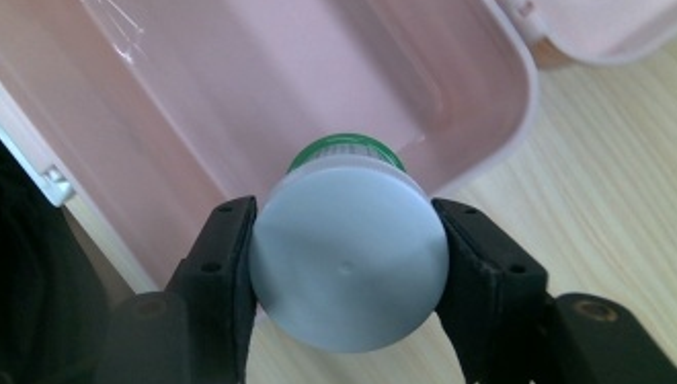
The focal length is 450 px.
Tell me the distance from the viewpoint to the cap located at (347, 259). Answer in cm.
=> 8.6 cm.
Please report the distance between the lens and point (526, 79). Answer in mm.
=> 157 mm.
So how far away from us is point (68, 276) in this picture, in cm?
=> 34.7 cm.
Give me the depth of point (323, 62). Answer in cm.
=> 28.0 cm.
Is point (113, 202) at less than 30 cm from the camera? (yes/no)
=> Yes.
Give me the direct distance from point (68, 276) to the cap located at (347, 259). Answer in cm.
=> 34.8 cm.
